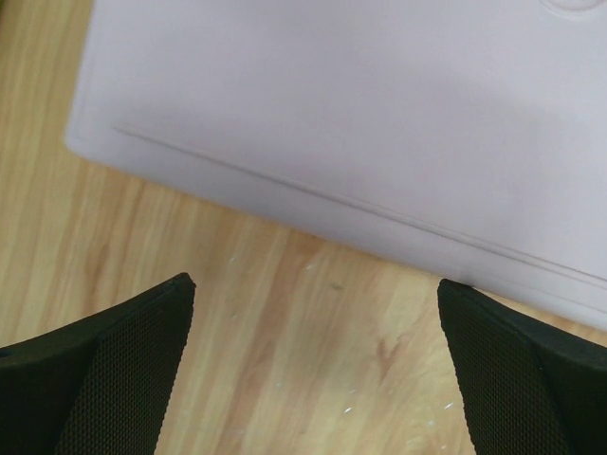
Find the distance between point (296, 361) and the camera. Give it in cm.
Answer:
About 22.2 centimeters
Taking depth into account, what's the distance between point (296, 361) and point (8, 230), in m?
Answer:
About 0.173 meters
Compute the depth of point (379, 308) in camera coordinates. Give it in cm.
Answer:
About 21.4 centimeters
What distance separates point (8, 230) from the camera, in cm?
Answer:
About 22.7 centimeters
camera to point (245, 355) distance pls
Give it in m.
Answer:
About 0.224 meters
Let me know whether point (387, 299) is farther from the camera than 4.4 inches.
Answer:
Yes
